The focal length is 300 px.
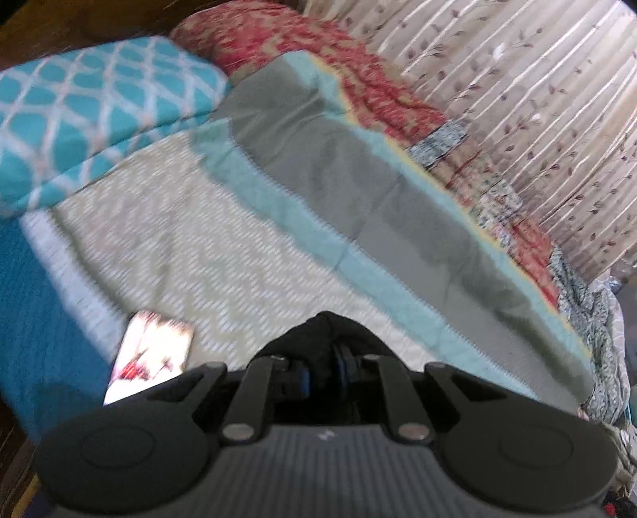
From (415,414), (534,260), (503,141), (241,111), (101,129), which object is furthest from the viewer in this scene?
(503,141)

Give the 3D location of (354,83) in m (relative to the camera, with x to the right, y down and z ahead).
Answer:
(0.087, -0.547, 0.730)

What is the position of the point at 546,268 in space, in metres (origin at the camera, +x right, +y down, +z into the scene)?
(0.814, -0.023, 0.875)

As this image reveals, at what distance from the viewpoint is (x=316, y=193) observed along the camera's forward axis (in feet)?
1.86

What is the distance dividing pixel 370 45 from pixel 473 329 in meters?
1.17

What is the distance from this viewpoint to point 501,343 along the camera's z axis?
59.0 centimetres

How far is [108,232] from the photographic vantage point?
31.2 centimetres

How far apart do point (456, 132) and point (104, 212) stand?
100.6cm

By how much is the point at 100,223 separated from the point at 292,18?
31.35 inches

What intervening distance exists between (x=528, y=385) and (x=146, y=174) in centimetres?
89.1

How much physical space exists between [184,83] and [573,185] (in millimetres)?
1480

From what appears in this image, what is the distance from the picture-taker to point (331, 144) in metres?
0.60

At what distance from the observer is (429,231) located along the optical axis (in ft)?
2.02

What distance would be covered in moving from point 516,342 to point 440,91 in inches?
38.71

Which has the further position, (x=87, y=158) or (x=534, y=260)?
(x=534, y=260)

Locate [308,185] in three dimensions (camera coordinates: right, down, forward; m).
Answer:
(-0.032, -0.173, 0.567)

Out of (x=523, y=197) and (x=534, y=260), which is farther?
(x=523, y=197)

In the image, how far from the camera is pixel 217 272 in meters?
0.37

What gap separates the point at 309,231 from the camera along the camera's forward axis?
0.51 meters

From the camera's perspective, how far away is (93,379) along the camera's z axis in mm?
212

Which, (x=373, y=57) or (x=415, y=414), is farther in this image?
(x=373, y=57)

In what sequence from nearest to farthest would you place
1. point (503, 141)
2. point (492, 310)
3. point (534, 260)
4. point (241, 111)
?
point (241, 111), point (492, 310), point (534, 260), point (503, 141)

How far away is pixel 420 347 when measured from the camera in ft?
1.54
